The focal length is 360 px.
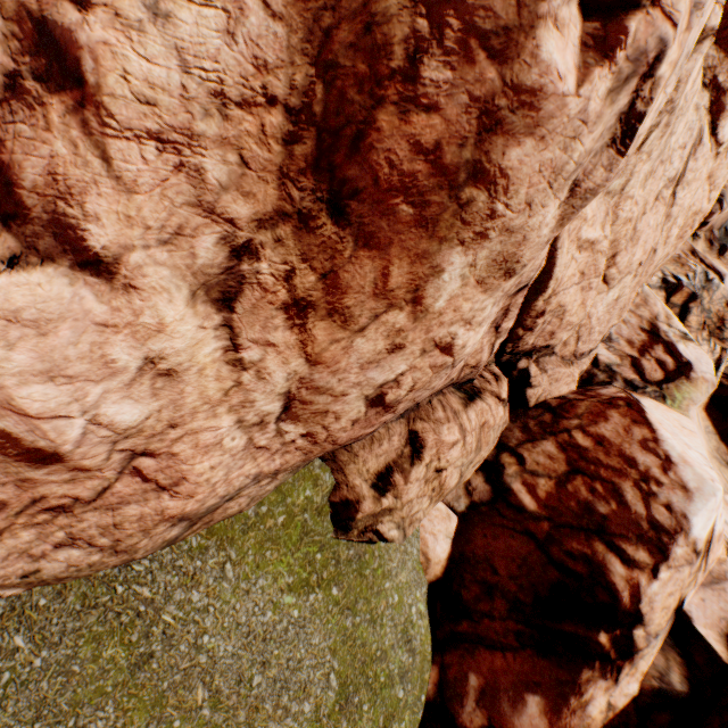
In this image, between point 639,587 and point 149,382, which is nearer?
point 149,382

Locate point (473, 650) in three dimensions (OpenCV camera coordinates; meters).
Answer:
(1.32, 3.45, 4.39)

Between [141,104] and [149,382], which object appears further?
[149,382]

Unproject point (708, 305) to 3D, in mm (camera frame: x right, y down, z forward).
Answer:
(8796, -1497, 9305)

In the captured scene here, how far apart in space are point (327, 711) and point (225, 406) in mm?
3336

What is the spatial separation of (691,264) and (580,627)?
968cm

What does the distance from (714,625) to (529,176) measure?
625 cm

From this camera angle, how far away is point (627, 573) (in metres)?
4.15

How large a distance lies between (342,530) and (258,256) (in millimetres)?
2965

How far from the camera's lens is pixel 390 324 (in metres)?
2.49

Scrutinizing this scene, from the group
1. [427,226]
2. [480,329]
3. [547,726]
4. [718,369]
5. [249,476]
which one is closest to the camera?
[427,226]

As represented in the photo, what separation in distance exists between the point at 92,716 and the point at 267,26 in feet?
15.6

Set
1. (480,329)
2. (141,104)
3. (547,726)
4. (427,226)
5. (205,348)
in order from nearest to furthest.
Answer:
(141,104) < (427,226) < (205,348) < (480,329) < (547,726)

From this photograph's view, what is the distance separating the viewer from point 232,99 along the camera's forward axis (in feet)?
5.49

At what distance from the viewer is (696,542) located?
14.4 feet

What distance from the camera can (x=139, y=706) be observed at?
294cm

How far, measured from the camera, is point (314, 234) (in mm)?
2037

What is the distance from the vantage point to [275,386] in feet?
8.43

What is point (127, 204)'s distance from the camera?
1739 millimetres

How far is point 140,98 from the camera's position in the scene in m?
1.60

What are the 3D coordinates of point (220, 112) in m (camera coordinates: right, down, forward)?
(-0.66, -1.16, 1.68)

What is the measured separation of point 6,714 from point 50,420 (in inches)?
102
